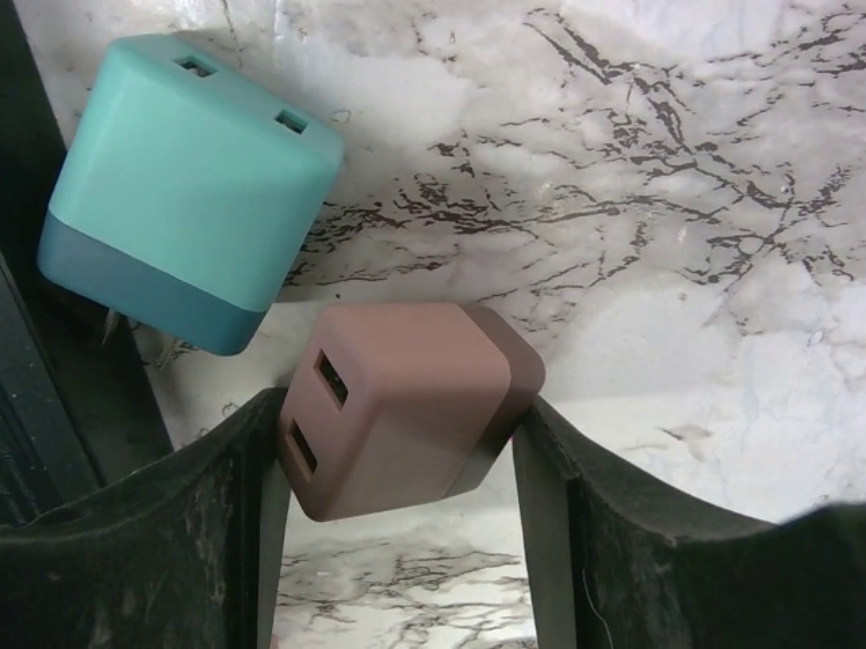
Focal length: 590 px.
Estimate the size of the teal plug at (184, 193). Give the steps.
True size ≈ 4.8 cm
Edge pixels: (128, 315), (240, 74)
Apparent size = sqrt((240 - 128)^2 + (315 - 74)^2) = 266 px
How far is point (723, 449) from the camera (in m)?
0.167
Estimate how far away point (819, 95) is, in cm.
11.9
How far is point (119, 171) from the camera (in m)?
0.096
